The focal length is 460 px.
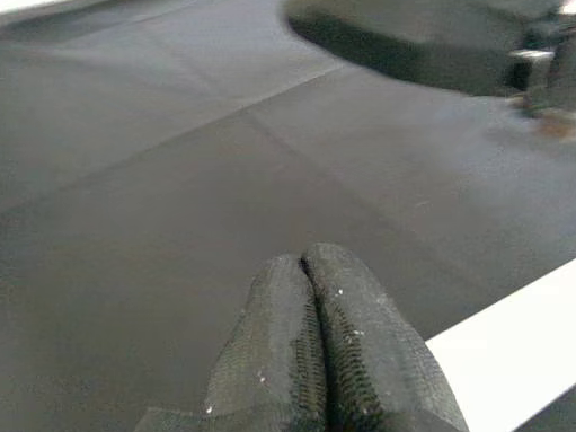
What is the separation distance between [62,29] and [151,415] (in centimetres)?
41.6

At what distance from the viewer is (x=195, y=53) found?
1.218 feet

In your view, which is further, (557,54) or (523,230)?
(523,230)

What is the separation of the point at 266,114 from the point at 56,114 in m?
0.139

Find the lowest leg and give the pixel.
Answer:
(542, 326)

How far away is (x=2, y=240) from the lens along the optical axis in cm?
22.6

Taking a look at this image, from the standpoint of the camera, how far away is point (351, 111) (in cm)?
31.8

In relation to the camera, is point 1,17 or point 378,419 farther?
point 1,17

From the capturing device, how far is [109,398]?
17.5cm

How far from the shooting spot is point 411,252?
22.9 cm

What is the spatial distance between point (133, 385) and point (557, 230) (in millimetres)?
210

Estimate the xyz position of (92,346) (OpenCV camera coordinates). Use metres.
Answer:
(-0.079, 0.054, 0.188)

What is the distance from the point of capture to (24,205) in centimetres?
24.5

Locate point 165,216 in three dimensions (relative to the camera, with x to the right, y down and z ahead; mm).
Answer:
(-63, 0, 241)

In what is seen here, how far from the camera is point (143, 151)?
27.9cm

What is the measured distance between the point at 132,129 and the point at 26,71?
0.118 meters

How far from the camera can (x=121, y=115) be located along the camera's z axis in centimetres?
30.4
